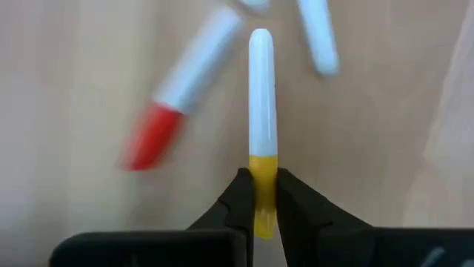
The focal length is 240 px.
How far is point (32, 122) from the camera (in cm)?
12.4
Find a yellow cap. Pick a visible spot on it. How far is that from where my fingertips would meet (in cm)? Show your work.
Where the fingertips would meet: pixel (261, 177), depth ~ 11.0 cm
Yellow cap: pixel (264, 176), depth ~ 9.2 cm
Ahead = object depth - fingertip depth = 9.2 - 11.0 = -1.8 cm
Right of the fingertips ~ -0.1 cm
Down from the fingertips ~ -0.4 cm
Total distance = sqrt(ahead**2 + right**2 + down**2) = sqrt((-1.8)**2 + (-0.1)**2 + (-0.4)**2) = 1.8 cm
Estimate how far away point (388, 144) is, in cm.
11.2
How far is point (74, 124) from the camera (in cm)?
12.2
